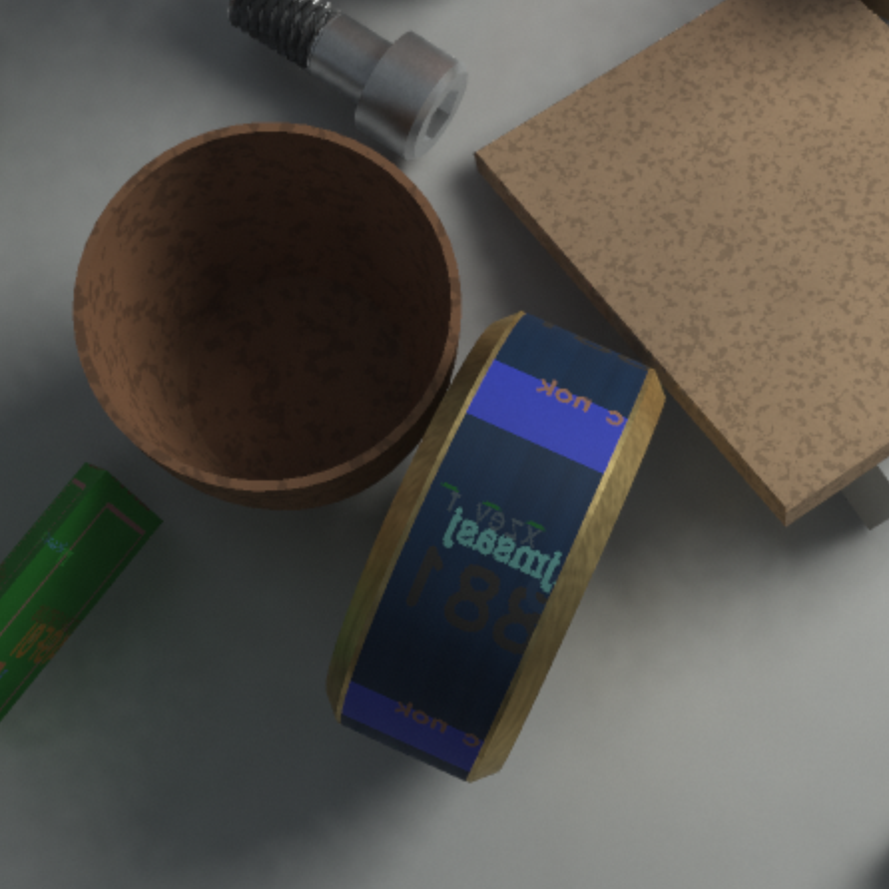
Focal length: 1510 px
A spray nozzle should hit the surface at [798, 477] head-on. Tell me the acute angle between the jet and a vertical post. 20°
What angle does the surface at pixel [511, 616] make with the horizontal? 22°
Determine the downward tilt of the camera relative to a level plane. 77°
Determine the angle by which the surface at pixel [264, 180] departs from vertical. 5°
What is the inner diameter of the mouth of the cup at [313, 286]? 7 centimeters
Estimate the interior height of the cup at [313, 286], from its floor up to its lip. 6 centimeters
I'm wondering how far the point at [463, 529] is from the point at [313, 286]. 11 centimeters
